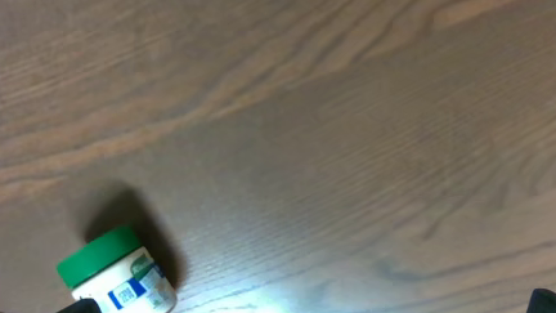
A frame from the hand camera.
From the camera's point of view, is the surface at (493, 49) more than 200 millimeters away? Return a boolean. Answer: true
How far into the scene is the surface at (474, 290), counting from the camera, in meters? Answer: Its depth is about 0.386 meters.
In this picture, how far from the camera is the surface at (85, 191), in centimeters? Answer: 39.7 centimeters.
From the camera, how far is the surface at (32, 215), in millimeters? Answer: The depth is 399 millimeters.
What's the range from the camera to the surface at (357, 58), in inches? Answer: Somewhere near 15.2 inches.
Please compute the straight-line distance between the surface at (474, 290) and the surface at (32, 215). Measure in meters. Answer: I'd say 0.424 meters.
